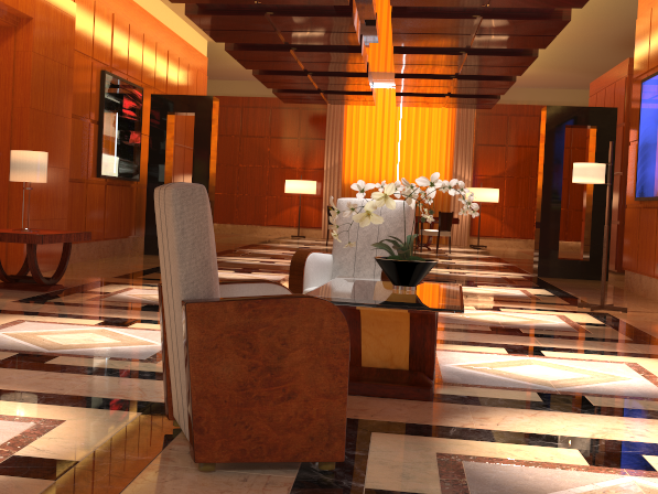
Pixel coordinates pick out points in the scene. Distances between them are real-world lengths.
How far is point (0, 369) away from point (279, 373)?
7.11ft

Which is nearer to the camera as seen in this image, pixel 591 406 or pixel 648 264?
pixel 591 406

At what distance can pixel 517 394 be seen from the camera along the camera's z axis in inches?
199

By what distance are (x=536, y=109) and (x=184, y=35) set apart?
37.1ft

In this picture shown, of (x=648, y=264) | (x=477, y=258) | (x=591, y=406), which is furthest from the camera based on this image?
(x=477, y=258)

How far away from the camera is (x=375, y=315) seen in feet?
15.3

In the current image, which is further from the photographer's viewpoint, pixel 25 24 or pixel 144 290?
pixel 25 24

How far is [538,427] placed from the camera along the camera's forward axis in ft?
14.1

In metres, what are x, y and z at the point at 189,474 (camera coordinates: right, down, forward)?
(-0.46, 0.75, 3.21)

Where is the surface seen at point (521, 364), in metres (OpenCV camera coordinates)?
(1.16, 0.71, 6.07)

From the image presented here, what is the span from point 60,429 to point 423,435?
1.45 metres

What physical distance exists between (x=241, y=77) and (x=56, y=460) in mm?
23177

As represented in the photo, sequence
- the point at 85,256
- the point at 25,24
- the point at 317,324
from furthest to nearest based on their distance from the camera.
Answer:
the point at 85,256 > the point at 25,24 > the point at 317,324

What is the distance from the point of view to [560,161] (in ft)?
47.5

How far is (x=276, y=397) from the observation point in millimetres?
3258

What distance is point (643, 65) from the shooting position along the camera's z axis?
12.3 metres

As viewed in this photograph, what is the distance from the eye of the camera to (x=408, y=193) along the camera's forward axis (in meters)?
5.23

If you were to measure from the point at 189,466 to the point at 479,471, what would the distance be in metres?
1.02

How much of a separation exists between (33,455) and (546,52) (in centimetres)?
1821

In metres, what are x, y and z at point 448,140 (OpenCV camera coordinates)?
(3.10, -2.79, 25.95)

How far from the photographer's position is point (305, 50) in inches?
600

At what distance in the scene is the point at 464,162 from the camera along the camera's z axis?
25919 millimetres

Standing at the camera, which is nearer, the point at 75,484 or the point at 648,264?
the point at 75,484
